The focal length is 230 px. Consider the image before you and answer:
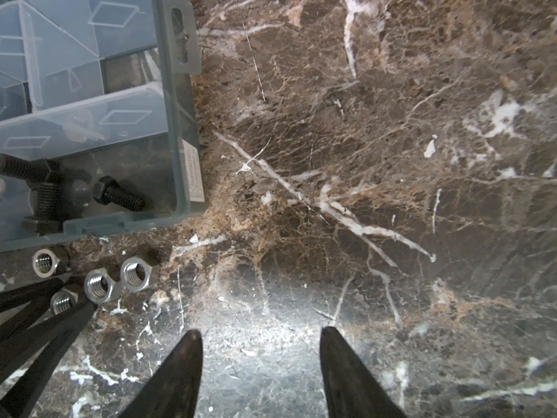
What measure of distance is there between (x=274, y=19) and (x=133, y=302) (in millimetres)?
226

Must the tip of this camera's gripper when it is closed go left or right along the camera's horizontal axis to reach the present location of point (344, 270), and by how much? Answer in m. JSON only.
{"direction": "right", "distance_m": 0.052}

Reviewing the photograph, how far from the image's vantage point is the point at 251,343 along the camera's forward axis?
0.554ft

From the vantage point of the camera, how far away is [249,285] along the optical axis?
0.556 feet

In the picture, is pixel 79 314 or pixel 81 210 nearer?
pixel 79 314

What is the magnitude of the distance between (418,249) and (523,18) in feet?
0.503

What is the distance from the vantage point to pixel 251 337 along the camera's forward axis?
0.554 ft

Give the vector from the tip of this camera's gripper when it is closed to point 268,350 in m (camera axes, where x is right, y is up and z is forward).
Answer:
(0.000, -0.045, 0.074)

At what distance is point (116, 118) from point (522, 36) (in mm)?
261

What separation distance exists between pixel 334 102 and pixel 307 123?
0.90 inches

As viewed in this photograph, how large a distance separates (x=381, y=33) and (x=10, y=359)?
29.1 cm

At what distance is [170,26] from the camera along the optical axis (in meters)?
0.128

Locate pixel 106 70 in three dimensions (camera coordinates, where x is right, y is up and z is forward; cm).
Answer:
(-13.7, 10.3, 17.7)

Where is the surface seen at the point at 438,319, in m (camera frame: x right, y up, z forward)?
(0.104, -0.068, 0.162)

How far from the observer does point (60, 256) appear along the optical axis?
17.4 cm

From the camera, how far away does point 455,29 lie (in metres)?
0.163

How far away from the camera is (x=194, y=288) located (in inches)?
6.78

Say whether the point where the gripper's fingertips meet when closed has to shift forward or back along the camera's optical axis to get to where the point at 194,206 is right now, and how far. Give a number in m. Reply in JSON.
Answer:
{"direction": "forward", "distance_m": 0.043}

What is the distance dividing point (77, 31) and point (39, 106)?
63 mm

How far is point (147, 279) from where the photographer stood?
0.161 meters

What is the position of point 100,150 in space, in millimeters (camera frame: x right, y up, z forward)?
(-141, 43, 176)

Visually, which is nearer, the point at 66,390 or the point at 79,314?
the point at 79,314

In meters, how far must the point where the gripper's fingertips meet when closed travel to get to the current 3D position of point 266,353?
0.087

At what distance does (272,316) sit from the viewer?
16.8 cm
